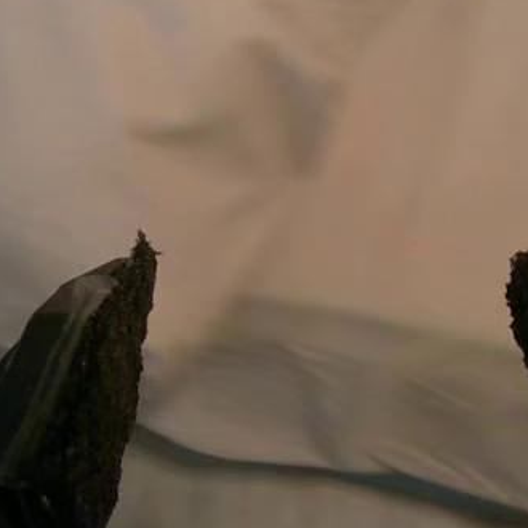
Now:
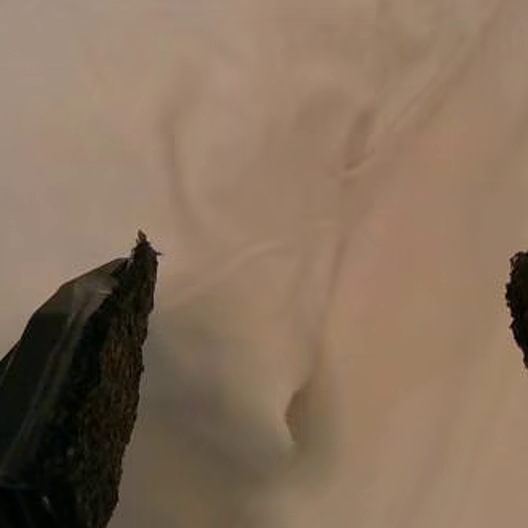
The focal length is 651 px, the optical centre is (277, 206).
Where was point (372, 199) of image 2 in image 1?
[382, 41]
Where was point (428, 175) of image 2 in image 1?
[419, 29]
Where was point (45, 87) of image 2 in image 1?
out of view
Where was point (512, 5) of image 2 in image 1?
out of view
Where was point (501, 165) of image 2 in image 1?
[468, 24]
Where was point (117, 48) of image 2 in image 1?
out of view
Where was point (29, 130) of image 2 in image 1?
out of view
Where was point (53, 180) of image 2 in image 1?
out of view
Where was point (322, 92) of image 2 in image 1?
out of view
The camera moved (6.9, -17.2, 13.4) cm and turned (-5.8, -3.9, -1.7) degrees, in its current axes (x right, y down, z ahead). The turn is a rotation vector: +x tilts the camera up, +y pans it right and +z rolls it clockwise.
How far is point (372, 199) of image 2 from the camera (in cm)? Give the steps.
In image 1: (382, 41)
Lens distortion: small
Corrected for the turn = (382, 41) rotated by (5.8, 3.9, 1.7) degrees = (438, -30)
Disparity in y = -30 - 199 = -229 px
Pixels from centre = -30 - 206 = -236 px
Depth = (focal length * move down - pixels from centre * move ahead) / disparity = (651 * (-17.2) - (-236) * 13.4) / (-229) = (-11197.2 - (-3162.4)) / (-229) = -8034.8 / (-229) = 35.1 cm
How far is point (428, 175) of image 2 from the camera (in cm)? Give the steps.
In image 1: (419, 29)
Lens distortion: small
Corrected for the turn = (419, 29) rotated by (5.8, 3.9, 1.7) degrees = (478, -43)
Disparity in y = -43 - 175 = -218 px
Pixels from centre = -43 - 206 = -249 px
Depth = (focal length * move down - pixels from centre * move ahead) / disparity = (651 * (-17.2) - (-249) * 13.4) / (-218) = (-11197.2 - (-3336.6)) / (-218) = -7860.6 / (-218) = 36.1 cm
